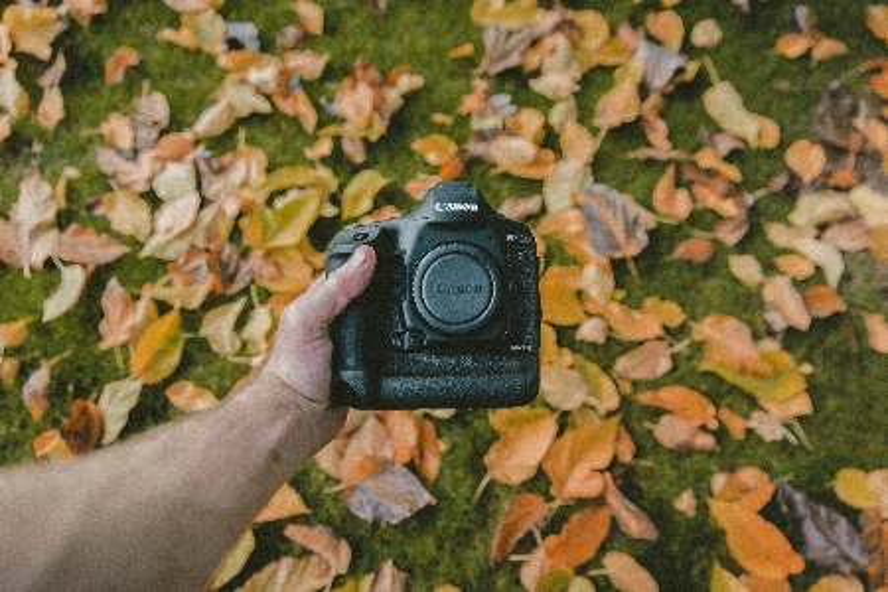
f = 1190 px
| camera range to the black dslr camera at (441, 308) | 880 mm |
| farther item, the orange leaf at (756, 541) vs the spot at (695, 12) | The spot at (695, 12) |
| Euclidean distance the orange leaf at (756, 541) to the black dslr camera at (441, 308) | 363 mm |
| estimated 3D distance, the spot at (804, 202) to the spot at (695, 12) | 242 mm |
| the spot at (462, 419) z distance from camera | 1090 mm |
